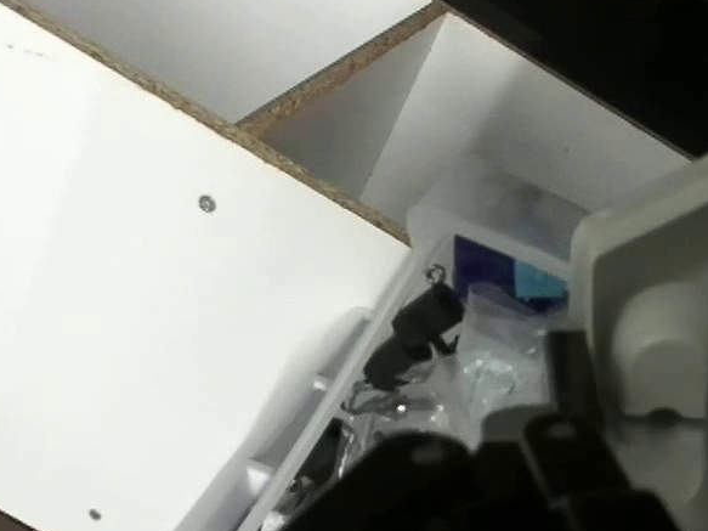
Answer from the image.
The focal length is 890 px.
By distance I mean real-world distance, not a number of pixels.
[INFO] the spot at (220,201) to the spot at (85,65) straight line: 74 millimetres
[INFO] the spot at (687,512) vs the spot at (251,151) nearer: The spot at (687,512)
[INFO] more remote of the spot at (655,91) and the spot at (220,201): The spot at (655,91)
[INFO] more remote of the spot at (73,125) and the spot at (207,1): The spot at (207,1)
